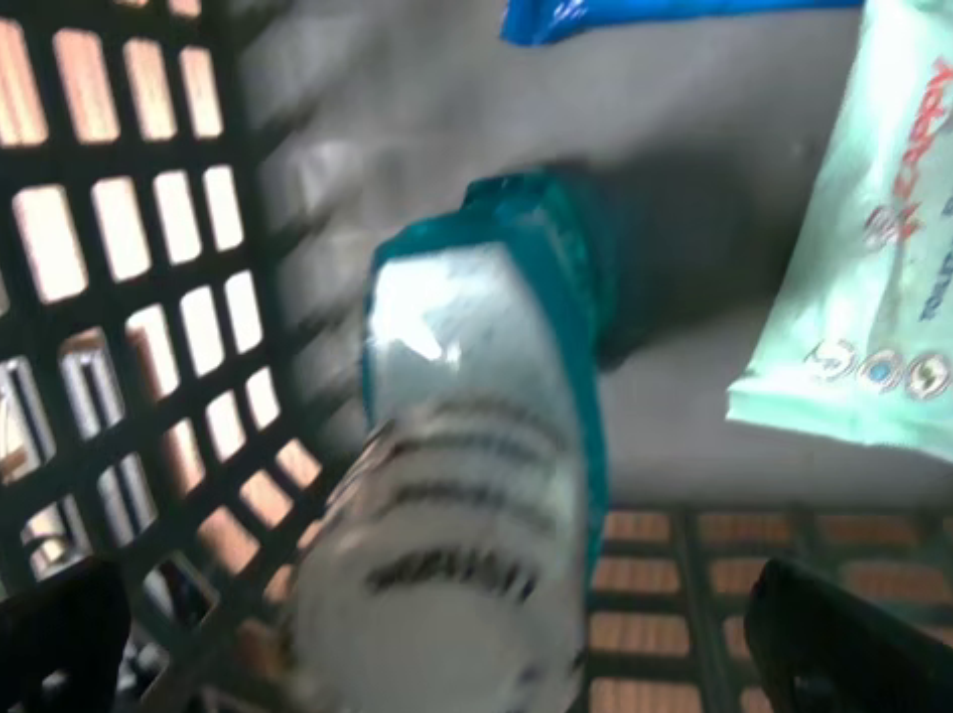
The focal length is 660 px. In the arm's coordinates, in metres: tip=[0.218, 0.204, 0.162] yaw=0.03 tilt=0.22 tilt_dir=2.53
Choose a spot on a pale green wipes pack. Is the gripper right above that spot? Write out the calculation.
Pale green wipes pack: pixel (921, 299)
Going straight down, the gripper lands at: (501, 333)
Error right in the picture ≈ 0.117 m
Error up in the picture ≈ 0.024 m
Picture right, in the arm's axes = (cos(yaw), sin(yaw)) = (cos(0.03), sin(0.03)) = (1.000, 0.030)
Picture up, in the arm's axes = (-sin(yaw), cos(yaw)) = (-0.030, 1.000)
Move = error right × picture right + error up × picture up = 0.117 × (1.000, 0.030) + 0.024 × (-0.030, 1.000) = (0.116, 0.028) m
Goal = tip + move = (0.218, 0.204) + (0.116, 0.028) = (0.334, 0.232) m
Length of the move = √(0.116² + 0.028²) = 0.119 m
Lined up (within 0.02 m)? 0.119 ≥ 0.02, so no
